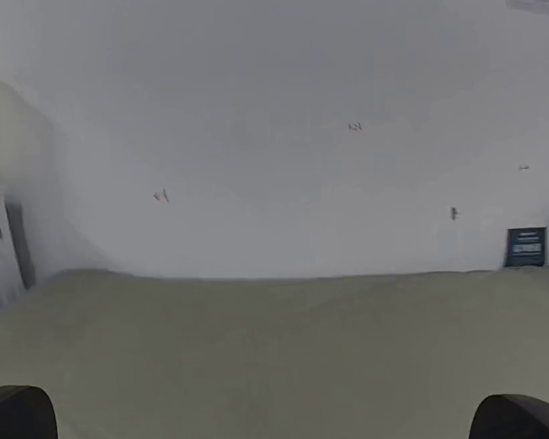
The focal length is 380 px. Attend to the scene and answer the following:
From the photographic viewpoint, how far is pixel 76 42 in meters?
1.111

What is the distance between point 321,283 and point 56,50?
4.004 ft

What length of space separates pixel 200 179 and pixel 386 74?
0.676 metres

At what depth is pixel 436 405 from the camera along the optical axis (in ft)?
1.846

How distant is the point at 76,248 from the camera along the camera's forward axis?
1.293 meters

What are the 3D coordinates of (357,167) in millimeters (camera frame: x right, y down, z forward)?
(259, -160, 1148)

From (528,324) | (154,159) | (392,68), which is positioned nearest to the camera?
(528,324)

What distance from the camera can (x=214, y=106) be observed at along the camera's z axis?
1137mm

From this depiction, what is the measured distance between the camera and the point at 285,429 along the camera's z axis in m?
0.546

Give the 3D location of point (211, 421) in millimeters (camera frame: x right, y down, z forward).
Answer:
(-104, 336, 564)

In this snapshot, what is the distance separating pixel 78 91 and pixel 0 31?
49.7 cm

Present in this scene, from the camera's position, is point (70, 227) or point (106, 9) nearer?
point (106, 9)

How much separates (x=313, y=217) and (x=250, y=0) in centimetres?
71.7

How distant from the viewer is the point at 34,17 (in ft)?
3.583

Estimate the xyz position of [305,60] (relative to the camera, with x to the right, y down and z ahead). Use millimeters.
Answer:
(96, -484, 1084)

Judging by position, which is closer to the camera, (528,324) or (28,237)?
(528,324)

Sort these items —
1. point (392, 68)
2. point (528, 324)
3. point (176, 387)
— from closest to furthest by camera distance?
point (176, 387)
point (528, 324)
point (392, 68)

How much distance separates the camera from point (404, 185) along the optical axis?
3.772 ft

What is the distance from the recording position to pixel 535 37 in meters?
0.990

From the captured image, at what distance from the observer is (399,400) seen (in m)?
0.589

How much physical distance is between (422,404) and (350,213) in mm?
699

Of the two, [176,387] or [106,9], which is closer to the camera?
[176,387]

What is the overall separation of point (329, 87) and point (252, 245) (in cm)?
56.1
